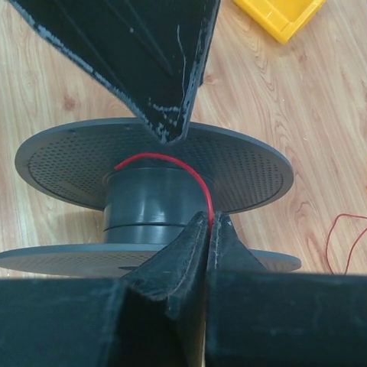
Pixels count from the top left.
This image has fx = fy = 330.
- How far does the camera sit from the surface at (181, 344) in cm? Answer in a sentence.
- The distance from the camera to the surface at (181, 344) is 6.6 centimetres.
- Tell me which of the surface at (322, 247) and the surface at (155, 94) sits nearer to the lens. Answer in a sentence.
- The nearer to the camera, of the surface at (322, 247) and the surface at (155, 94), is the surface at (155, 94).
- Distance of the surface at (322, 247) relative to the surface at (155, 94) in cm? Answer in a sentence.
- The segment joining the surface at (155, 94) and the surface at (322, 247) has a length of 34.5 centimetres.
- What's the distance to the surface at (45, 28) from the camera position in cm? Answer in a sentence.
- The distance from the camera to the surface at (45, 28) is 10.9 centimetres.
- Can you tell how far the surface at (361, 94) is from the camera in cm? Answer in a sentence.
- In this image, the depth of the surface at (361, 94) is roughly 50.7 centimetres.
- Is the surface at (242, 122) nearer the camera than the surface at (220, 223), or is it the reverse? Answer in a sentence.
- Between the surface at (242, 122) and the surface at (220, 223), the lens is nearest to the surface at (220, 223).
